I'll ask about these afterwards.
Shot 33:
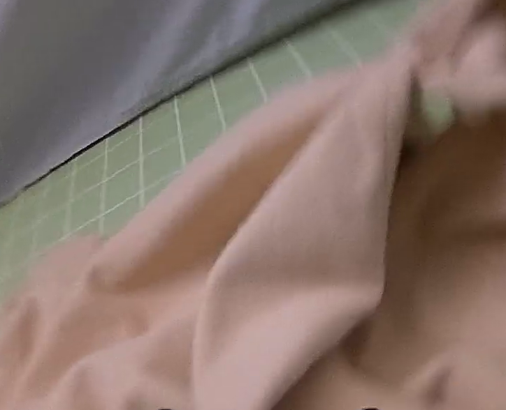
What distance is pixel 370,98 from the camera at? Approximately 20.9 centimeters
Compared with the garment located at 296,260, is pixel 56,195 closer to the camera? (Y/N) N
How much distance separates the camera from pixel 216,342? Approximately 19.4 centimeters
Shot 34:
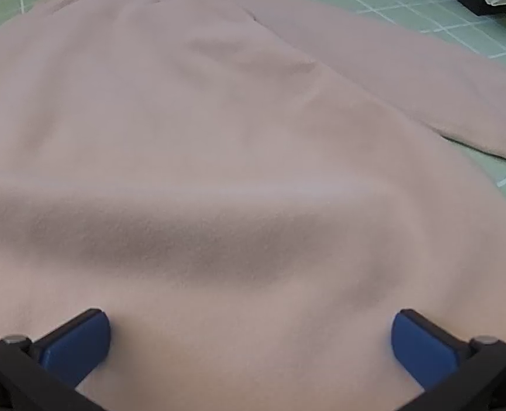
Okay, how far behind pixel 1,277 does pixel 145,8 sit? Approximately 16.5 centimeters
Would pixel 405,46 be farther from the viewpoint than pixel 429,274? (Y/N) Y
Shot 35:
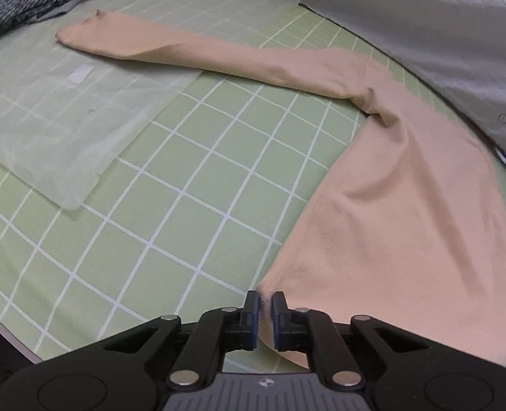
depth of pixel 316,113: Approximately 29.2 centimeters
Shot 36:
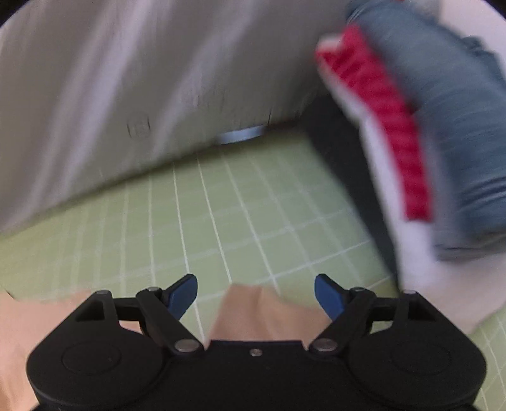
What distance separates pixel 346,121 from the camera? Approximately 23.1 centimeters
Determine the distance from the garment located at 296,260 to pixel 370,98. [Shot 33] Approximately 7.4 centimeters
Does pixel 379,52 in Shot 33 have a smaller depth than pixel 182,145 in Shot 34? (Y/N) N
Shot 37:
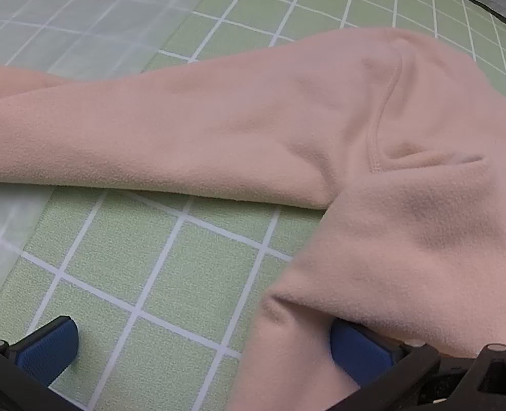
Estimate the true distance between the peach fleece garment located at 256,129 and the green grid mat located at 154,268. Approximately 8.3 centimeters
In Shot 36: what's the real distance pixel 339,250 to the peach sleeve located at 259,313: Approximately 10.2 centimeters
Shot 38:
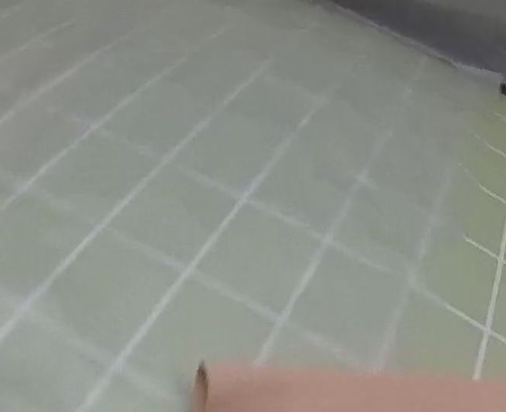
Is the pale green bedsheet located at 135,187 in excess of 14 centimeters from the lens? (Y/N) Y
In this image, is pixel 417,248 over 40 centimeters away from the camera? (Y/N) N
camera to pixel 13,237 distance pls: Approximately 19.9 centimeters
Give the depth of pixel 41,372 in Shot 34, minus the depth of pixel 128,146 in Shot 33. -39.2 centimeters
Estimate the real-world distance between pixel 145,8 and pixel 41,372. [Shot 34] Approximately 32.0 centimeters
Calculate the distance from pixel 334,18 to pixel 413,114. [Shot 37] Approximately 10.0 centimeters
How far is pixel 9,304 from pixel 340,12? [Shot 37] Approximately 28.2 centimeters
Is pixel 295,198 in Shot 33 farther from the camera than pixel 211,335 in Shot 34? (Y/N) Y
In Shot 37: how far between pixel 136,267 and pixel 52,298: Approximately 4.0 centimeters
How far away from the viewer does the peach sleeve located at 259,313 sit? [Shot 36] Approximately 19.4 centimeters
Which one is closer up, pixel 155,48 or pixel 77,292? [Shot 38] Pixel 77,292
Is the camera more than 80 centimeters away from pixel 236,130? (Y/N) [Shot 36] N
